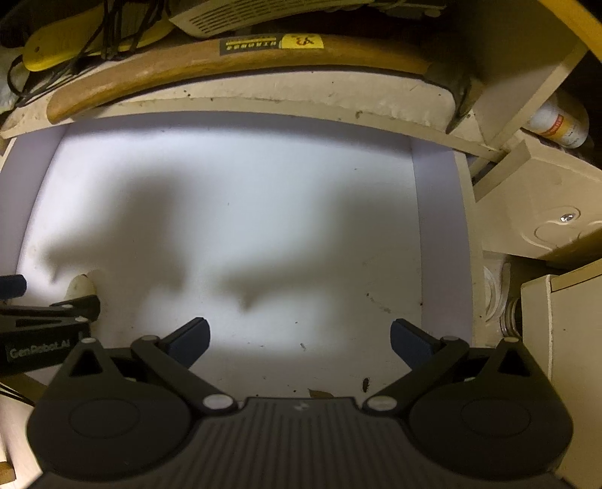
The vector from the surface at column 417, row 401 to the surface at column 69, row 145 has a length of 373 mm.
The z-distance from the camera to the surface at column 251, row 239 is 215 mm.
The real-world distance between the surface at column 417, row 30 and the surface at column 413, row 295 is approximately 229 mm.
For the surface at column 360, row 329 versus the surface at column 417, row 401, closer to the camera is the surface at column 417, row 401.
